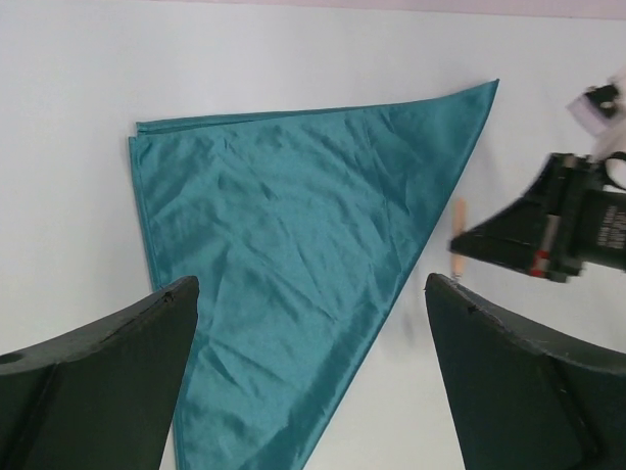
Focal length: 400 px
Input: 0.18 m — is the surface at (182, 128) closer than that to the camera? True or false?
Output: False
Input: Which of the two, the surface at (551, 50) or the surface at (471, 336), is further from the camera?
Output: The surface at (551, 50)
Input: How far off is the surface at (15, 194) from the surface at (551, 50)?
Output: ~0.708 m
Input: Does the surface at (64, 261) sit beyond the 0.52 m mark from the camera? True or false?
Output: False
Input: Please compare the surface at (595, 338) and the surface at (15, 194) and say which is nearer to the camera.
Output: The surface at (15, 194)
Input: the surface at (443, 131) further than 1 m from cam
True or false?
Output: False
